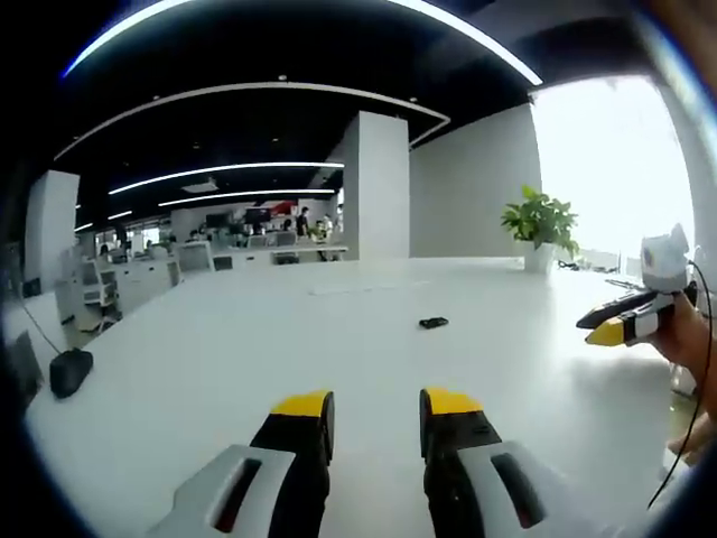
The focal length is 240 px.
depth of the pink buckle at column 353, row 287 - not in view
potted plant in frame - yes
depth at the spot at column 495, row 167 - 212.5cm
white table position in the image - column 336, row 336
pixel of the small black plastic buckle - column 434, row 323
